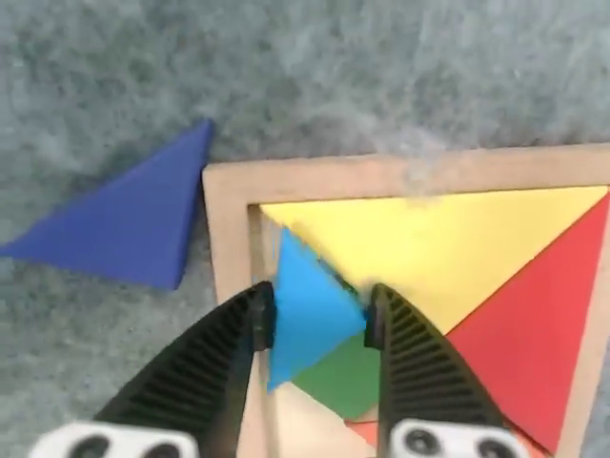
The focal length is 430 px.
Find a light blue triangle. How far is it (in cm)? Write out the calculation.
Position in the image: (320, 315)
Edge pixels: (278, 310), (363, 316)
Span in the image = √((363 - 278)² + (316 - 310)²) = 85 px
Physical span ≈ 2.4 cm
Depth = focal length × physical span / span in the image = 430 × 2.4 / 85 = 12.1 cm
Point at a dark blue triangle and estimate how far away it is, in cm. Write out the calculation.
Position in the image: (126, 231)
Edge pixels: (103, 185), (167, 288)
Span in the image = √((167 - 103)² + (288 - 185)²) = 121 px
Physical span ≈ 3.2 cm
Depth = focal length × physical span / span in the image = 430 × 3.2 / 121 = 11.4 cm
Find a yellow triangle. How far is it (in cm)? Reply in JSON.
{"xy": [448, 250], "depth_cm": 12.0}
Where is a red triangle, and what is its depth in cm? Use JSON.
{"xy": [519, 341], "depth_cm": 13.2}
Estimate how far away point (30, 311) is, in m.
0.128
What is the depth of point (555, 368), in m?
0.137
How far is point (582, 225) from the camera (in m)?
0.120
